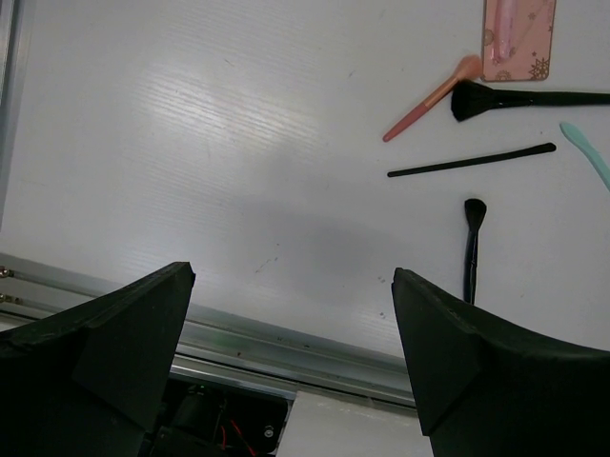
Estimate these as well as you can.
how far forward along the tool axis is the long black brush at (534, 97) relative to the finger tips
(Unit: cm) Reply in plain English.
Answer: Measured along the approach axis, the fingertips are short of the long black brush at (534, 97) by 25.9 cm.
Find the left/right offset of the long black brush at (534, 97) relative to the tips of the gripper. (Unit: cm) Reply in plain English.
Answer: The left-right offset of the long black brush at (534, 97) with respect to the end effector is 23.3 cm to the right.
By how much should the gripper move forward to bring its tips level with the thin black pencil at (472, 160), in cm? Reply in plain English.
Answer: For the fingertips to be even with the thin black pencil at (472, 160), the arm must advance 22.1 cm.
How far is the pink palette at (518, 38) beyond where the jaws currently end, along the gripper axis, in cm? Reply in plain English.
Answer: Only counting the approach direction, the pink palette at (518, 38) is forward of the fingertip plane by 29.5 cm.
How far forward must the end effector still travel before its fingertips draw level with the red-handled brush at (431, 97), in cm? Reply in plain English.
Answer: The fingertips would draw level with the red-handled brush at (431, 97) after a forward move of 25.4 cm.
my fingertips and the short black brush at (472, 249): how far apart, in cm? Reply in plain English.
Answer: Distance from the claw tips to the short black brush at (472, 249) is estimated at 31.4 cm.
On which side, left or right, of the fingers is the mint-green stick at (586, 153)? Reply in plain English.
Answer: Relative to the end effector, the mint-green stick at (586, 153) falls on the right.
